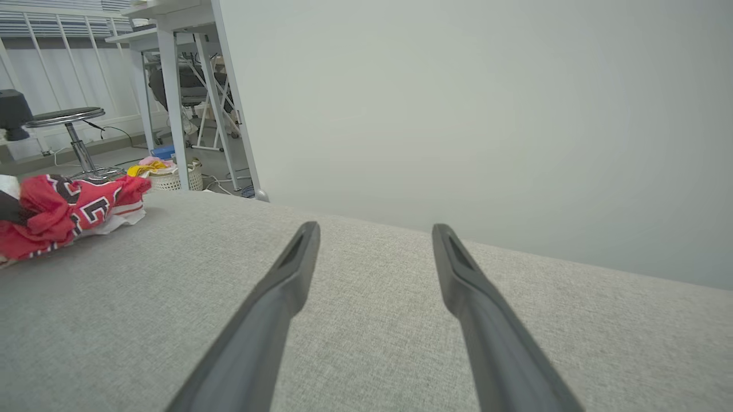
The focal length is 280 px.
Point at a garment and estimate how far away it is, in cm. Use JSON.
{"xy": [63, 215], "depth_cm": 29.0}
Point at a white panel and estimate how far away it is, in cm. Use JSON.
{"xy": [458, 114], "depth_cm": 46.1}
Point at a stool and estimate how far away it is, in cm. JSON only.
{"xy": [65, 118], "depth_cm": 121.8}
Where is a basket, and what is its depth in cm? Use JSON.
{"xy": [171, 179], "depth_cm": 129.8}
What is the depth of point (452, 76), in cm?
44.1
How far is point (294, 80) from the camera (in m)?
0.581
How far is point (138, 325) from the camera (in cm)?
20.6
